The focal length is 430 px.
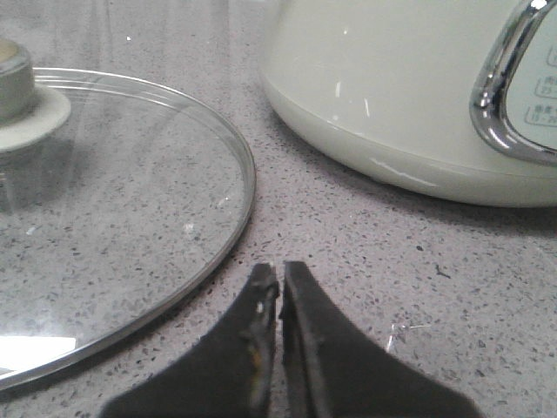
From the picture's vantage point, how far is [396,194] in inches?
9.67

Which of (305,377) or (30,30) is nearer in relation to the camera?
(305,377)

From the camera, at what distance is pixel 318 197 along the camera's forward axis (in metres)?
0.23

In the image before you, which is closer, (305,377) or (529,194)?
(305,377)

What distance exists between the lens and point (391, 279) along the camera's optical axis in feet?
0.62

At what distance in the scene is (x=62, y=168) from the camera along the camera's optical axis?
0.752 feet

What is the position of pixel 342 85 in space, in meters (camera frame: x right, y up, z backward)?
(0.031, 0.052, -0.212)

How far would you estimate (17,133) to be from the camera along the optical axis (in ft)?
0.61

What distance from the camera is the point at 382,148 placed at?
0.699 ft

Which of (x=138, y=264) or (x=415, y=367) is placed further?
(x=138, y=264)

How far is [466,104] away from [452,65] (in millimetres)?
18

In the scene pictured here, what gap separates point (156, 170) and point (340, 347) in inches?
7.43

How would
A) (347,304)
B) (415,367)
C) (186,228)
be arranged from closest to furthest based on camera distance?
(415,367)
(347,304)
(186,228)

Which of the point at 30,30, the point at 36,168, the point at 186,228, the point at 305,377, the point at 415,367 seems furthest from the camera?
the point at 30,30

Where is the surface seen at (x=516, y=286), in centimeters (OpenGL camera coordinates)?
(10.6, -4.3, -19.4)

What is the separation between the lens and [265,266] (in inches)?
4.55

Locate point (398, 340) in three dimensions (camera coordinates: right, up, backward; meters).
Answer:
(0.045, -0.056, -0.163)

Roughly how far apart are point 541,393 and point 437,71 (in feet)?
0.42

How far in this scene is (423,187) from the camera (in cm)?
21.9

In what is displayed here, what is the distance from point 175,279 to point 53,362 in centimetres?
5.1

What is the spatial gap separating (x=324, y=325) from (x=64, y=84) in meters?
0.31

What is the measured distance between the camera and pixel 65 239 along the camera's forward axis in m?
0.19

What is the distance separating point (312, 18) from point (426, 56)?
0.06 meters
